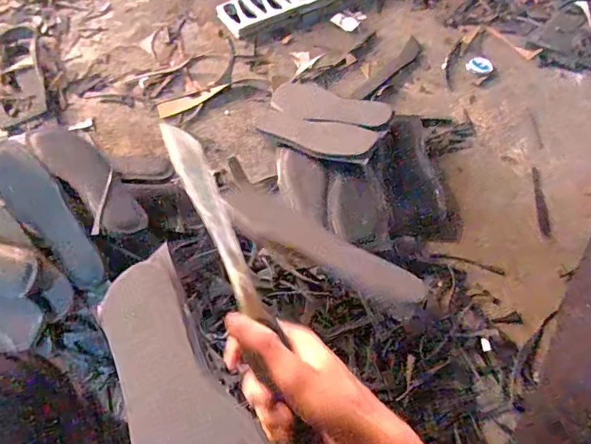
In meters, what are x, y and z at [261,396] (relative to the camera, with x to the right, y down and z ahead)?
(-0.028, 0.144, 0.385)

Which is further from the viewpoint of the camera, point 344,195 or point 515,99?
point 515,99

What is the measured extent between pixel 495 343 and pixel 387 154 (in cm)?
34.1

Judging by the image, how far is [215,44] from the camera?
38.68 inches

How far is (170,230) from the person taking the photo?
688 millimetres

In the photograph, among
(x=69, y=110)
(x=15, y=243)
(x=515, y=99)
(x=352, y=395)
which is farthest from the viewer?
(x=515, y=99)

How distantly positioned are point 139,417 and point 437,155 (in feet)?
2.184

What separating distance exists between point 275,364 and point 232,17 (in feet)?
2.810

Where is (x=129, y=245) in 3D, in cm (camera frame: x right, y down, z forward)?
(-23.5, 3.3, 65.8)

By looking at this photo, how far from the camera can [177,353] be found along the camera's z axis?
1.028 feet

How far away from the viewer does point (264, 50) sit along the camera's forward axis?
3.205 feet

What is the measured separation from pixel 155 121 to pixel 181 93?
0.080m

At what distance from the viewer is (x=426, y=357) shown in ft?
2.219

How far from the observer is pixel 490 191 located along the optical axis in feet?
2.616

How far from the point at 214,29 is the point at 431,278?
0.691 metres

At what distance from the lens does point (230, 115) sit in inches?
35.26

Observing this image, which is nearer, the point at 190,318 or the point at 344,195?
the point at 190,318

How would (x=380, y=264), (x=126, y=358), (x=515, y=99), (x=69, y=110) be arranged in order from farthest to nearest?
(x=515, y=99)
(x=69, y=110)
(x=380, y=264)
(x=126, y=358)

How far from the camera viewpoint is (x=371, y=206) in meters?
0.773

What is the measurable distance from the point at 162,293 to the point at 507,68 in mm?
968

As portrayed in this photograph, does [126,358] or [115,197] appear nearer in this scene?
[126,358]

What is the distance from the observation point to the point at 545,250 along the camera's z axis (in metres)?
0.783

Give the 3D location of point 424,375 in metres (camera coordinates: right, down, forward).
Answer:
(0.184, 0.219, 0.666)
